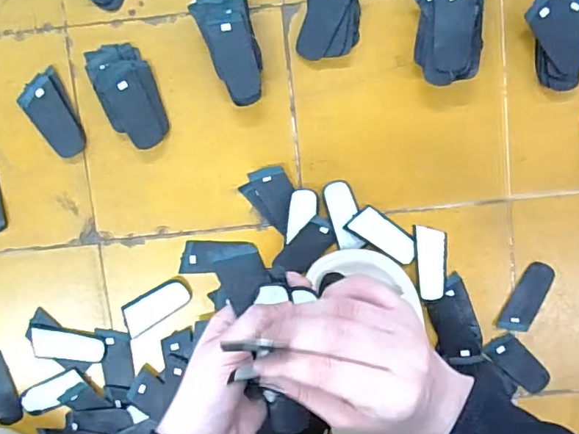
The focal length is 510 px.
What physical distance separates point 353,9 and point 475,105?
0.478 ft

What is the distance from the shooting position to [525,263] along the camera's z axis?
0.495 metres

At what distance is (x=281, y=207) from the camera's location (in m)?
0.483

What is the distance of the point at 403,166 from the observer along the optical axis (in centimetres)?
48.9

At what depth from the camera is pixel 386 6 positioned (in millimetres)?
472

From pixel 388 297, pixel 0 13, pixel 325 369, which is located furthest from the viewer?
pixel 0 13

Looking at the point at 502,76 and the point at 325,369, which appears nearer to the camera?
the point at 325,369

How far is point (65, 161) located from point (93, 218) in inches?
2.30

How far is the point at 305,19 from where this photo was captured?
468 mm

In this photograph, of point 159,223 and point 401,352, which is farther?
point 159,223

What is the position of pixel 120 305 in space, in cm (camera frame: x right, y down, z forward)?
(-16.7, 8.8, 49.5)

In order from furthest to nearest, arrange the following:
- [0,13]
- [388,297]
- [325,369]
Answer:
1. [0,13]
2. [388,297]
3. [325,369]

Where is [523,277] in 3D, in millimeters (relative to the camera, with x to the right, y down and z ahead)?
(230, 60, 495)

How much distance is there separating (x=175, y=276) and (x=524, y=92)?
1.229ft

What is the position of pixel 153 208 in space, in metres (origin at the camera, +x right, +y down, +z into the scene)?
(-0.130, -0.008, 0.485)

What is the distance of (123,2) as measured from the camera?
0.468 metres

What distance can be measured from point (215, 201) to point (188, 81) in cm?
11.3

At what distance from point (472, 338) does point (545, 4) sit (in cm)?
31.2

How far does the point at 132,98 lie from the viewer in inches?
18.28

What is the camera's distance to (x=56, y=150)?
474mm

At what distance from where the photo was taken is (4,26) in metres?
0.466

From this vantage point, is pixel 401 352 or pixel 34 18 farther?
pixel 34 18

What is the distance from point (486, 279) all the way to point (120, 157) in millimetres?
371
